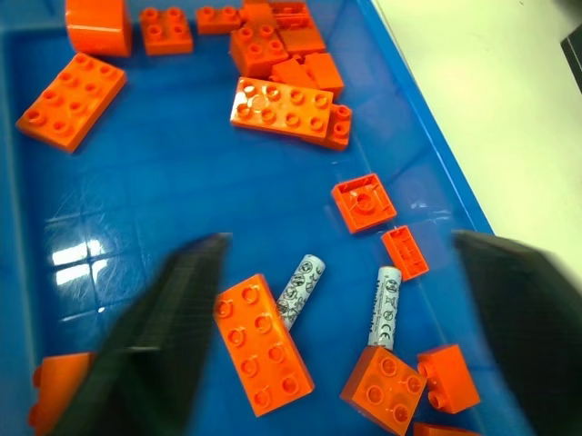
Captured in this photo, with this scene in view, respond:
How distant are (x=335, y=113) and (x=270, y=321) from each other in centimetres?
14.6

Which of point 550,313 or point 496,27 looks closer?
point 550,313

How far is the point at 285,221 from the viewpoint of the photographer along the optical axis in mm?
223

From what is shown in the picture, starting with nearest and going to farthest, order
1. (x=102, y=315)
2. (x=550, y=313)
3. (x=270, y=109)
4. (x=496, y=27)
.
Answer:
(x=550, y=313) < (x=102, y=315) < (x=270, y=109) < (x=496, y=27)

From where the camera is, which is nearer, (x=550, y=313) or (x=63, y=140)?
(x=550, y=313)

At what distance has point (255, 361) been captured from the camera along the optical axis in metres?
0.18

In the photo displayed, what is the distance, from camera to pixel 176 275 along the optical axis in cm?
7.0

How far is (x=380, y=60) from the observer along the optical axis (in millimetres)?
212

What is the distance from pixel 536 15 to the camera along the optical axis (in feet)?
1.28

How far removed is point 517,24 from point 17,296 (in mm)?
486

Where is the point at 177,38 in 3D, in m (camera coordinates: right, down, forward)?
(-0.076, -0.122, 0.245)

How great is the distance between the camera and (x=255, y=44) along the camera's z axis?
9.55 inches

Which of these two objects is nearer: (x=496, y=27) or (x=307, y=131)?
(x=307, y=131)

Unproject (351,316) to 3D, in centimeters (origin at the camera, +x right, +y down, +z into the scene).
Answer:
(3.6, 5.8, 20.8)

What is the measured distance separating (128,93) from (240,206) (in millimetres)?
104

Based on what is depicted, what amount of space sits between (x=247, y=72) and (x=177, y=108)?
2.11 inches

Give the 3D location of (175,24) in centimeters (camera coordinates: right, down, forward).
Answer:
(-7.8, -13.1, 24.5)

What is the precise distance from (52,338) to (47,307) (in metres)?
0.01

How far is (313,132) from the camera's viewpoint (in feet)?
0.76

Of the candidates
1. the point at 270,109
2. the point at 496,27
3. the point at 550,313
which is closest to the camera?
the point at 550,313

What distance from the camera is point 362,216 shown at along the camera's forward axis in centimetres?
22.4

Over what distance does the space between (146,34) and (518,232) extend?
301mm

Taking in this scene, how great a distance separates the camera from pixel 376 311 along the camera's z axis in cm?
20.8
